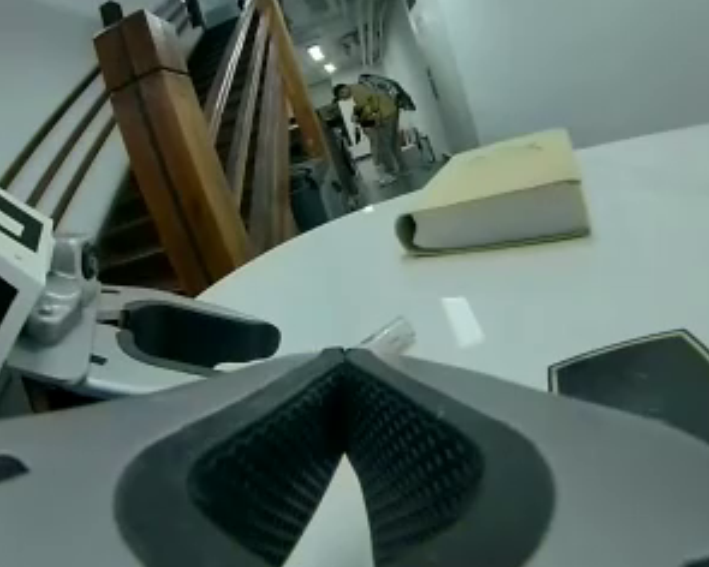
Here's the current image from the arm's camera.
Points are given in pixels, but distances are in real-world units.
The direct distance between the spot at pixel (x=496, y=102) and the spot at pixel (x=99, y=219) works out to 2.82 m.
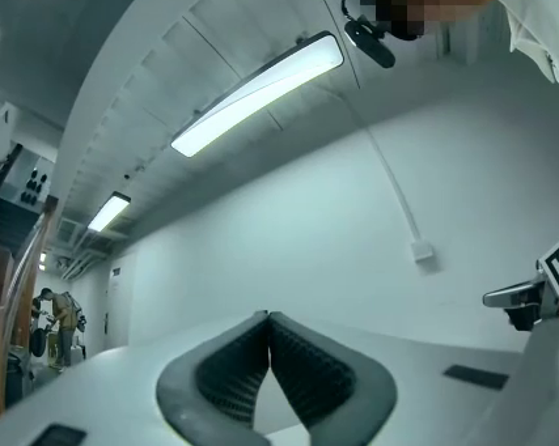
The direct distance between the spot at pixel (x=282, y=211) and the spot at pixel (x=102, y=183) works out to 2.34 m.
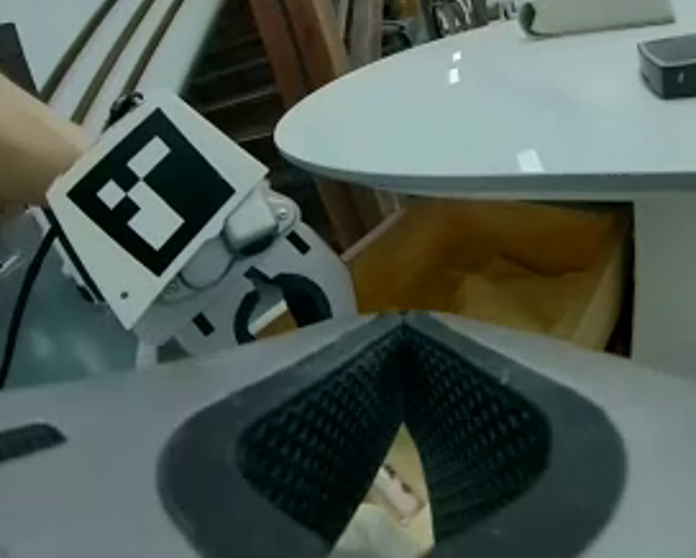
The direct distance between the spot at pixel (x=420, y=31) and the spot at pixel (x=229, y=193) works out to 2.64 m.
